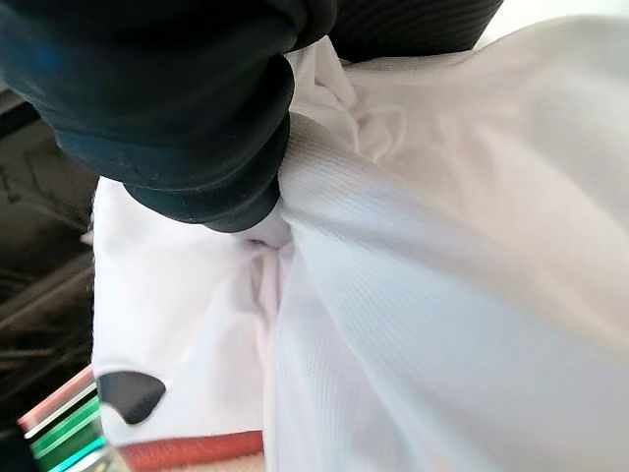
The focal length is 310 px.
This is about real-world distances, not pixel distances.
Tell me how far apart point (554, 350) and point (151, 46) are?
13.7cm

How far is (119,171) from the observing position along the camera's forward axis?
78 millimetres

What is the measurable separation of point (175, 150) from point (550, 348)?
0.419ft

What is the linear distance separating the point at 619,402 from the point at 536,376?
0.105ft

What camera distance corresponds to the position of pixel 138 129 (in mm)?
67

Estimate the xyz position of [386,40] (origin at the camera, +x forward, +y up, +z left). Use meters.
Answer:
(0.179, 0.121, -0.049)

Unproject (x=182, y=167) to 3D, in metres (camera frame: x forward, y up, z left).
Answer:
(0.077, 0.021, 0.029)

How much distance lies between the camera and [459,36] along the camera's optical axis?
17.7 cm

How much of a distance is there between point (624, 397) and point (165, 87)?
0.530 feet

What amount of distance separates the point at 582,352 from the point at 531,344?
0.064 feet

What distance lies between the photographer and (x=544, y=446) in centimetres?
10.2

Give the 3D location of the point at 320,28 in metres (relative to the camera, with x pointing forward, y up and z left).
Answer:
(0.067, 0.048, -0.004)

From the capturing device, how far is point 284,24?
6.4 centimetres

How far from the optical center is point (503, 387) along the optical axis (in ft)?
0.332

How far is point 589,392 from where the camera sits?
0.339 ft

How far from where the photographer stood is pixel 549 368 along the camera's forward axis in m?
0.102

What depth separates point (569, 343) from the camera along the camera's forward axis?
0.102m
